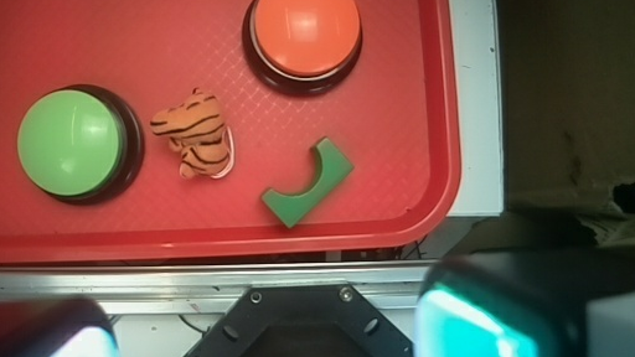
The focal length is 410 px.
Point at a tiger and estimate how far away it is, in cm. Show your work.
Pixel: (192, 132)
Edges: (179, 106), (223, 176)
Span in pixels = √((223 − 179)² + (176 − 106)²) = 83 px
Actual span ≈ 5.9 cm
Depth = focal length × actual span ÷ span in pixels = 410 × 5.9 ÷ 83 = 29.1 cm
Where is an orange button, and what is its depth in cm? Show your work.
Pixel: (305, 29)
Edges: (248, 26), (360, 26)
Span in pixels = 360 − 248 = 112 px
Actual span ≈ 7.5 cm
Depth = focal length × actual span ÷ span in pixels = 410 × 7.5 ÷ 112 = 27.5 cm
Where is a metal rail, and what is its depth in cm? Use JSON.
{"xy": [204, 282], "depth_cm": 29.3}
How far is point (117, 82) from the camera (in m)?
0.302
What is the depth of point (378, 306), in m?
0.288
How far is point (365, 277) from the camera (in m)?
0.287
